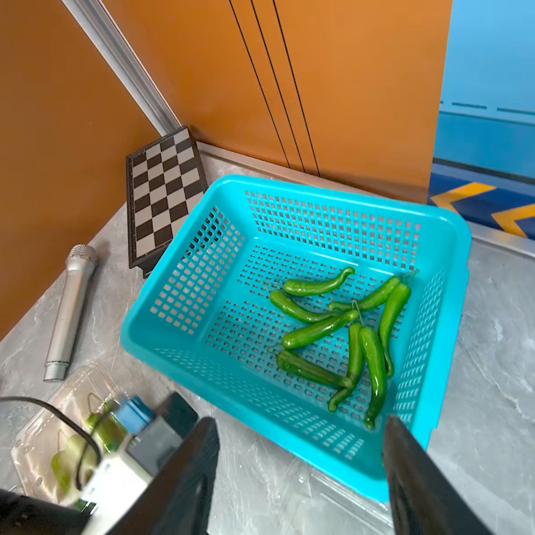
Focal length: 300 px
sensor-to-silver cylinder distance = 55.8 centimeters
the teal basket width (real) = 36.4 centimeters
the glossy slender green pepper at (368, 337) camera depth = 34.8 centimeters
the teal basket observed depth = 49.7 centimeters
